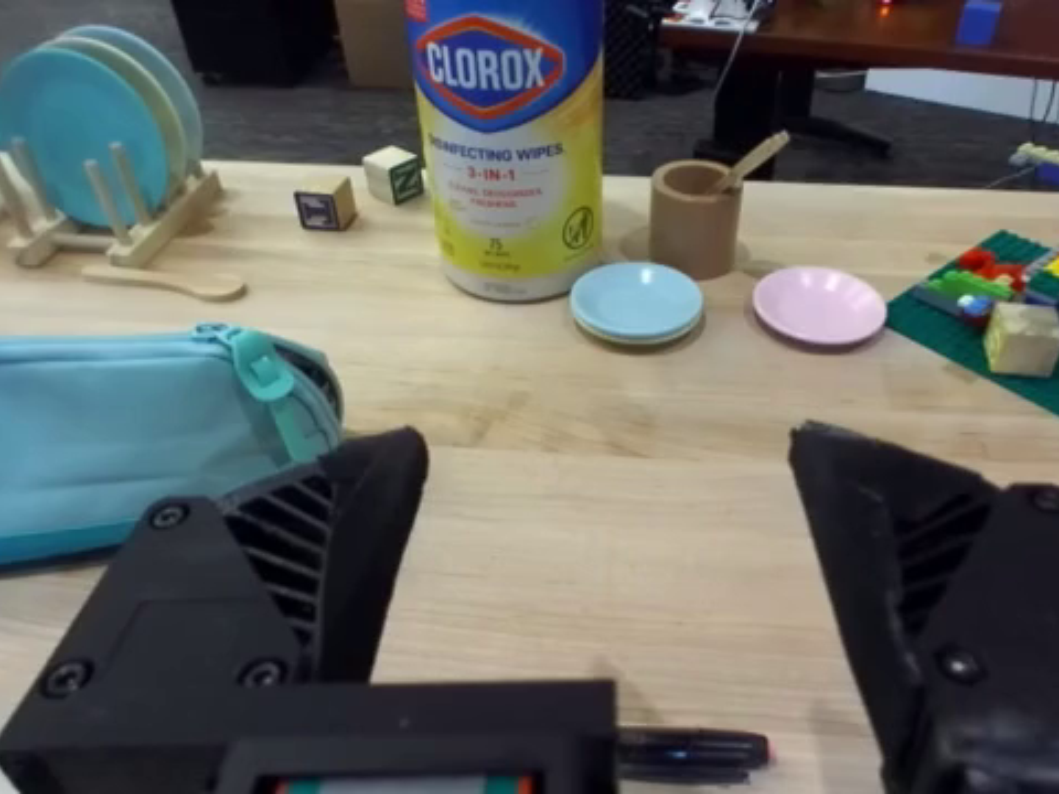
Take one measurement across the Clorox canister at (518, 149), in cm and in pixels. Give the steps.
Physical size ≈ 10.1 cm
Edges: (424, 149), (601, 149)
Size in the image = 601 - 424 = 177 px
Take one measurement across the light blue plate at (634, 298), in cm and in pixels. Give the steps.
Physical size ≈ 7.9 cm
Edges: (570, 301), (702, 301)
Size in the image = 702 - 570 = 132 px
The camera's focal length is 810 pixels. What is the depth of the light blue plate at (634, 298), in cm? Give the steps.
Distance from the camera = focal length * physical size / size in the image = 810 * 7.9 / 132 = 48.5 cm
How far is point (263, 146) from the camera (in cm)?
278.4
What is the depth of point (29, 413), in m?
0.315
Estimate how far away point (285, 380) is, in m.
0.325
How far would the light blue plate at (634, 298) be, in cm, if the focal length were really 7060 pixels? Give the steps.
Distance from the camera = focal length * physical size / size in the image = 7060 * 7.9 / 132 = 422.5 cm
